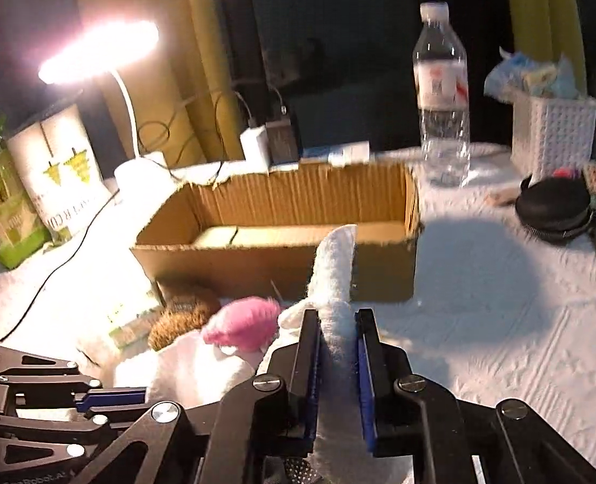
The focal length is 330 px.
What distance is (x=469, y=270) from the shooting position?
26.2 cm

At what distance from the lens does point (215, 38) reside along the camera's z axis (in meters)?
0.561

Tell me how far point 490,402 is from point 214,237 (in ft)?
1.080

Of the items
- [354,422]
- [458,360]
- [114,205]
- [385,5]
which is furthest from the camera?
[385,5]

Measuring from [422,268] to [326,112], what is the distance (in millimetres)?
692

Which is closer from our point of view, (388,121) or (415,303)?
(415,303)

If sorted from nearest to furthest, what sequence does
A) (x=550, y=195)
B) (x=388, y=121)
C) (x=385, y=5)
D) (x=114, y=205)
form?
(x=550, y=195), (x=114, y=205), (x=385, y=5), (x=388, y=121)

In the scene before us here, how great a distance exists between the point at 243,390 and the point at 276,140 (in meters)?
0.415

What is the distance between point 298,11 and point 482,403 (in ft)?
2.860

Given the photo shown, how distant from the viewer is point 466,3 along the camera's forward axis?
65.2 cm

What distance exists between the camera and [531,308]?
21.0 centimetres

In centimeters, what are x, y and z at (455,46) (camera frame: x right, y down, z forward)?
(16.6, -21.4, 28.6)

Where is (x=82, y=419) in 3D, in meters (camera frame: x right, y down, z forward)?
(-0.110, 0.088, 0.123)

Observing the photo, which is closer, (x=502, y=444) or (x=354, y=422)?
(x=502, y=444)

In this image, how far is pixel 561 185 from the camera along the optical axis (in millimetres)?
249

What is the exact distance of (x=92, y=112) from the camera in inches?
23.54

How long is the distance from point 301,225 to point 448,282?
17.5 centimetres

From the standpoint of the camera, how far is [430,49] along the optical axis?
0.297 metres

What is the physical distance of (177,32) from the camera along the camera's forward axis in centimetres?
54.5

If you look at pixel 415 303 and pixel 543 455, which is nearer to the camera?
pixel 543 455

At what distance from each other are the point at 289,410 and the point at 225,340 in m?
0.149

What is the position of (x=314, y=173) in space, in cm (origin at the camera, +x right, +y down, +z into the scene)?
(1.6, -7.0, 33.8)

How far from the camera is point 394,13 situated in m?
0.694
